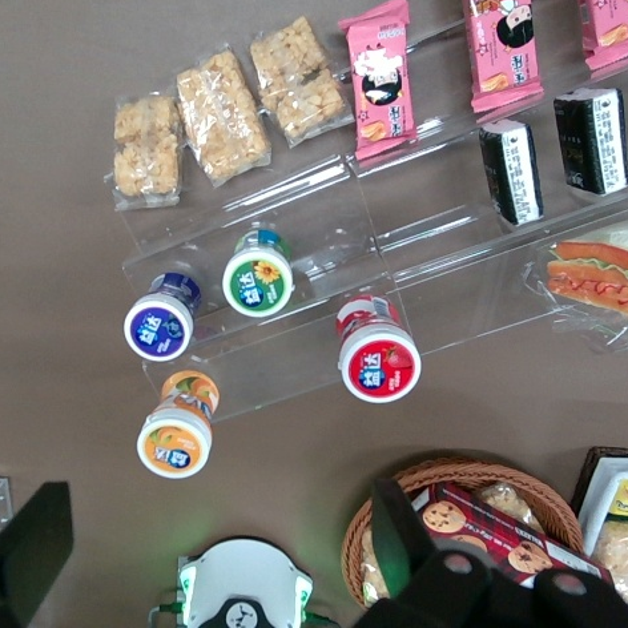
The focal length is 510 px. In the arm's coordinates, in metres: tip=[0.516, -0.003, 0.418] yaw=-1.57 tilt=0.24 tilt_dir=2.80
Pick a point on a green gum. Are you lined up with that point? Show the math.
Green gum: at (258, 280)
Going straight down, the gripper lands at: (273, 260)
Offset right in the picture ≈ -0.012 m
Offset up in the picture ≈ -0.015 m
Picture right, in the arm's axes = (cos(yaw), sin(yaw)) = (cos(-1.57), sin(-1.57)) = (0.001, -1.000)
Picture up, in the arm's axes = (-sin(yaw), cos(yaw)) = (1.000, 0.001)
Move = offset right * picture right + offset up * picture up = -0.012 * (0.001, -1.000) + (-0.015) * (1.000, 0.001) = (-0.015, 0.012) m
Goal = tip + move = (0.516, -0.003) + (-0.015, 0.012) = (0.501, 0.009) m
Length of the move = sqrt((-0.015)^2 + 0.012^2) = 0.019 m
Lined up (within 0.02 m)? 0.019 < 0.02, so yes
